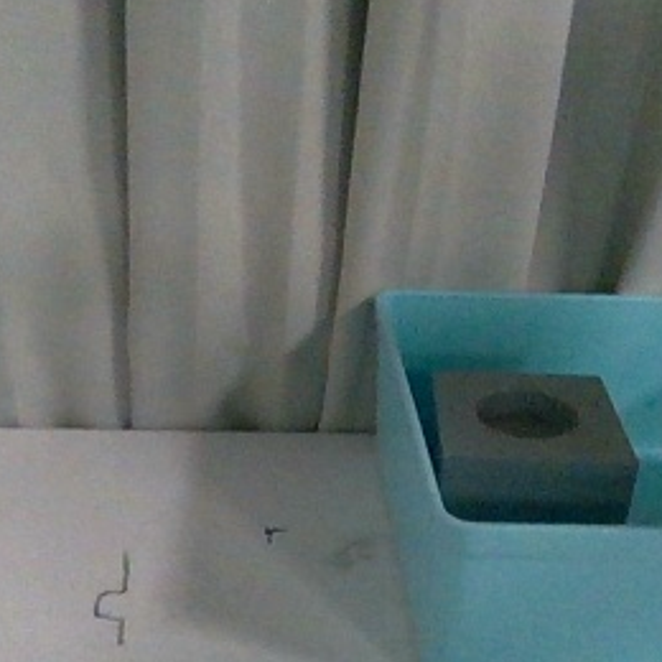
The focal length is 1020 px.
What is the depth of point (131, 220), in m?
0.564
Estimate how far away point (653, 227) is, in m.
0.579
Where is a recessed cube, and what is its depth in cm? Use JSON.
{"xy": [535, 449], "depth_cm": 48.2}
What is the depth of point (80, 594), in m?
0.521
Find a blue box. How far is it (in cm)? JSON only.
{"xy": [490, 584], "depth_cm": 41.3}
